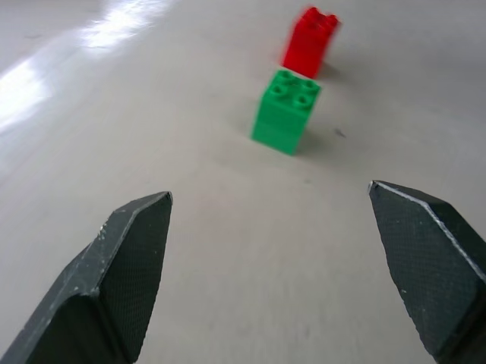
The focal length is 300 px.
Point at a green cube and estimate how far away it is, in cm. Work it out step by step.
Pixel: (289, 98)
Endpoints: (270, 145), (297, 77)
Size in pixels = √((297 − 270)² + (145 − 77)²) = 73 px
Actual size ≈ 4.5 cm
Distance from the camera = focal length × actual size ÷ size in pixels = 300 × 4.5 ÷ 73 = 18.5 cm
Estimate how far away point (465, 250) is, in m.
0.06
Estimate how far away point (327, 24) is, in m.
0.22
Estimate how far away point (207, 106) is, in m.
0.21
